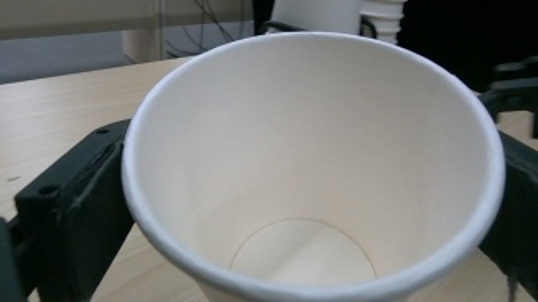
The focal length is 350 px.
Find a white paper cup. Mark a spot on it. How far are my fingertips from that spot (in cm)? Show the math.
Where the fingertips would meet: pixel (291, 132), depth ≈ 11.4 cm
White paper cup: pixel (315, 164), depth ≈ 11.6 cm
Forward = object depth - fingertip depth = 11.6 - 11.4 = 0.2 cm
Right of the fingertips ≈ 0.8 cm
Down from the fingertips ≈ 1.1 cm
Straight-line distance = √(forward² + right² + down²) = √(0.2² + 0.8² + 1.1²) = 1.4 cm
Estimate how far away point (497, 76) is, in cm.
24.4
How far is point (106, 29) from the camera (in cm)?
168.9
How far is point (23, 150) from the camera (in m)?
0.312
